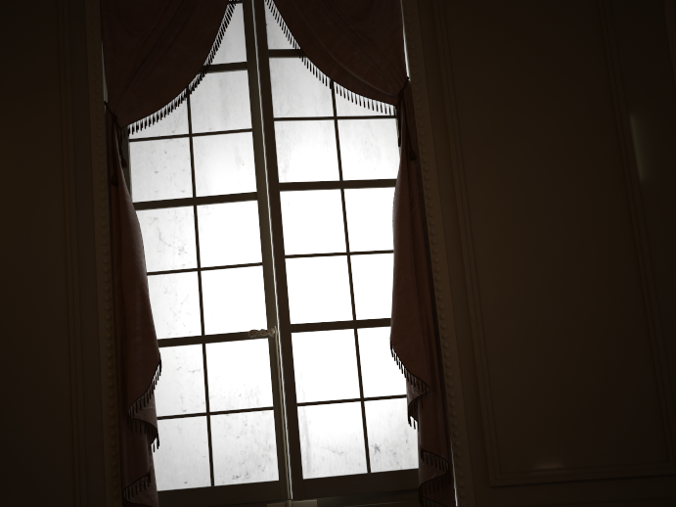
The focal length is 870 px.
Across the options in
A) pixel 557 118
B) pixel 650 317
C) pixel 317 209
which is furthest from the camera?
pixel 317 209

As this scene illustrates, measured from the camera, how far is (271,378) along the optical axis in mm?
3685

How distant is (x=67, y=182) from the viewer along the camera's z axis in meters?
3.55

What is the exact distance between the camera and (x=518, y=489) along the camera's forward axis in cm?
331

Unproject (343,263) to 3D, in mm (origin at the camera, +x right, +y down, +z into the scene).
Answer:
(25, 45, 3754)

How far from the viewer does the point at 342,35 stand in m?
3.81

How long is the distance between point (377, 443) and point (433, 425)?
337mm

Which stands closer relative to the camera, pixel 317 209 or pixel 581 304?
pixel 581 304

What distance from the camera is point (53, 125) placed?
361 centimetres

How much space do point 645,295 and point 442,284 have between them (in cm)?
77

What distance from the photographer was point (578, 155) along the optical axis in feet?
11.4

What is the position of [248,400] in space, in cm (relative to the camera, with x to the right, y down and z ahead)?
(-38, 63, 368)

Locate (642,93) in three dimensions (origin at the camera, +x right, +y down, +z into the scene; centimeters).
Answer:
(117, -62, 340)

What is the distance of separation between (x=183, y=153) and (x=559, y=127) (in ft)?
5.36

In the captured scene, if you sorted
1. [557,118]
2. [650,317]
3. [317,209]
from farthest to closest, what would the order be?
[317,209]
[557,118]
[650,317]

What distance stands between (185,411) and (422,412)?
102 cm

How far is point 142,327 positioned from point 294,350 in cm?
65

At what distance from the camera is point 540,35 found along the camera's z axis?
11.8ft

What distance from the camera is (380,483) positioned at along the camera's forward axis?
11.6ft

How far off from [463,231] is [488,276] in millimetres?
209

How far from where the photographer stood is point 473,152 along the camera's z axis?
11.8 feet

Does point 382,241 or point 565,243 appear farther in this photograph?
point 382,241

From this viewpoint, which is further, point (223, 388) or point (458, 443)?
point (223, 388)
